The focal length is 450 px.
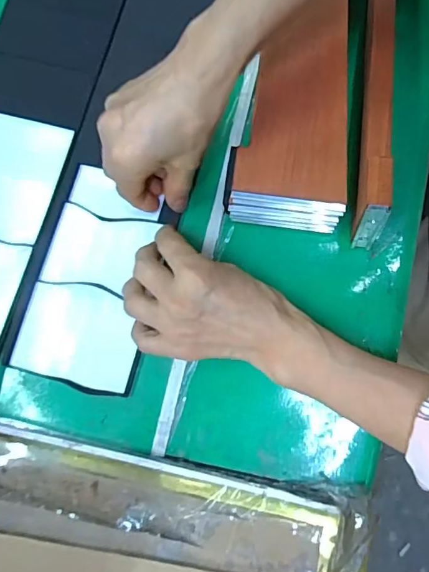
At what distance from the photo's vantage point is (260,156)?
0.30 metres

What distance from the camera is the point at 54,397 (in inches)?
14.11

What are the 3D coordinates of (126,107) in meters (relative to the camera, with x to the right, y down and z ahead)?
(-0.050, -0.114, 0.281)

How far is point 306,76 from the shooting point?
0.975ft

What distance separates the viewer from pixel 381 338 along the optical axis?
1.039ft

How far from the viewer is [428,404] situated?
24.6cm

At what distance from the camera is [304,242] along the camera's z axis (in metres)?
0.34

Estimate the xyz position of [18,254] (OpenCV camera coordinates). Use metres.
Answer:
(-0.142, -0.030, 0.374)

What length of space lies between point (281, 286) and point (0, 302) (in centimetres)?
21.2

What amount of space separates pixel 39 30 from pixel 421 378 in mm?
405

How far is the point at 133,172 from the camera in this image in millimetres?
291

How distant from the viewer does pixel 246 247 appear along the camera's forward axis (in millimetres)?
343

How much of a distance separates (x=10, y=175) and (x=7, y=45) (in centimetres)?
11.5

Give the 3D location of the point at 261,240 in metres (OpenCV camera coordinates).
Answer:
(0.041, -0.040, 0.341)

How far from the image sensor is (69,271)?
0.37 meters

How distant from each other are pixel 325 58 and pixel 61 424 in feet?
1.06
